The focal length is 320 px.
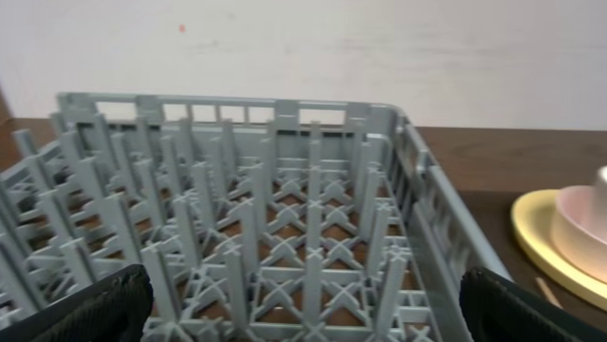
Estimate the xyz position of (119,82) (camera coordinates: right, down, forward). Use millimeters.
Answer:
(-328, -158, 573)

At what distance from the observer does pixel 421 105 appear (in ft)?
1.943

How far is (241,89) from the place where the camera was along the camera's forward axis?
57.7 centimetres

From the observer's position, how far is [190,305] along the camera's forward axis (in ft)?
0.845

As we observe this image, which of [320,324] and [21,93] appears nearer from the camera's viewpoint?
[320,324]

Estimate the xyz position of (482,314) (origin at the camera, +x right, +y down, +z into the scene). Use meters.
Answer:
(0.047, 0.038, 0.085)

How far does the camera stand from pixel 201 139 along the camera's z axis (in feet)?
1.468

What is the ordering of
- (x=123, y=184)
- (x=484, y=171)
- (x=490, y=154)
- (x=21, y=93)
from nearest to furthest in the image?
(x=123, y=184) → (x=484, y=171) → (x=490, y=154) → (x=21, y=93)

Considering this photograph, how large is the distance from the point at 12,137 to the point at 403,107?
2.231 feet

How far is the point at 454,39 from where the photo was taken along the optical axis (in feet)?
1.753

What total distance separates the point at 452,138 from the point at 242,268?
487mm

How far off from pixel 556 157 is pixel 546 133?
0.338 ft

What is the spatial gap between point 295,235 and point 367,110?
0.643ft

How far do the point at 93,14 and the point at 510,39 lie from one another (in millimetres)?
688

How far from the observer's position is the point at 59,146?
44.7 centimetres

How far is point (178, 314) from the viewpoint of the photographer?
0.805 ft

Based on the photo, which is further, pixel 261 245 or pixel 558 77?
pixel 558 77

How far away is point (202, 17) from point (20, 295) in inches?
17.57

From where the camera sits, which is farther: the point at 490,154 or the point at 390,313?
the point at 490,154

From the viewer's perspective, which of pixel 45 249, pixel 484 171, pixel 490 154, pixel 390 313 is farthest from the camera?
pixel 490 154

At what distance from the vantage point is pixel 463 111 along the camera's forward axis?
1.961 ft

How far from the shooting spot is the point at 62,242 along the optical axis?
0.902ft

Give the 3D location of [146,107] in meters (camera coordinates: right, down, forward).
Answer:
(-0.212, -0.086, 0.436)
